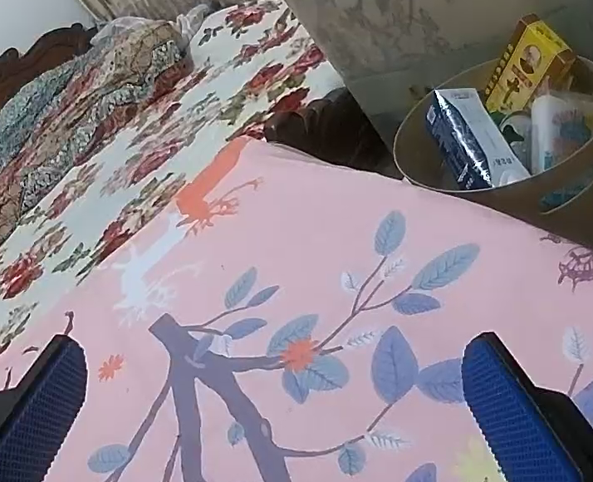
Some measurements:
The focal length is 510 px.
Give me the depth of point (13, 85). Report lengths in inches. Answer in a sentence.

Seen from the camera, point (13, 85) lies at a depth of 84.2 inches.

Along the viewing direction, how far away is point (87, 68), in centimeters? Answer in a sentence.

In this image, the depth of point (87, 68) is roughly 195.0 centimeters.

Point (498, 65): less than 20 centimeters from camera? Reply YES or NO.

NO

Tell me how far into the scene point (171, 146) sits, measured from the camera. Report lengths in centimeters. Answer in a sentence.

In this image, the depth of point (171, 146) is roughly 111.1 centimeters.

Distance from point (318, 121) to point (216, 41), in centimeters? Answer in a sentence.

Measured in 3D, the distance from point (216, 41) to point (318, 121) is 94.0 centimeters.

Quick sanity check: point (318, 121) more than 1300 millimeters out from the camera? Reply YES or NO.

NO

